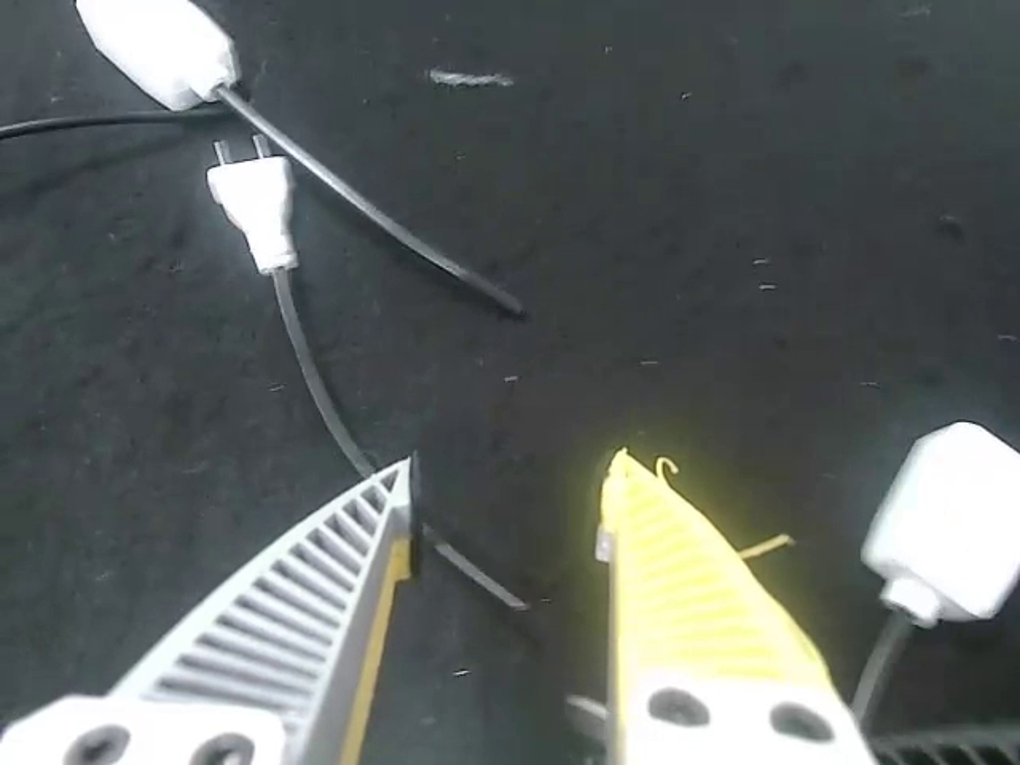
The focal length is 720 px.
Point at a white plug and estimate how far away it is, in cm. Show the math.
Position in the image: (944, 534)
Edges: (910, 614), (1003, 443)
Apparent span = sqrt((1003 - 910)**2 + (614 - 443)**2) = 195 px
Actual span ~ 5.7 cm
Depth = focal length * actual span / apparent span = 720 * 5.7 / 195 = 21.0 cm
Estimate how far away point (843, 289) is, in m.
0.25
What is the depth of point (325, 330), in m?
0.22
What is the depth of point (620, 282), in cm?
23.9
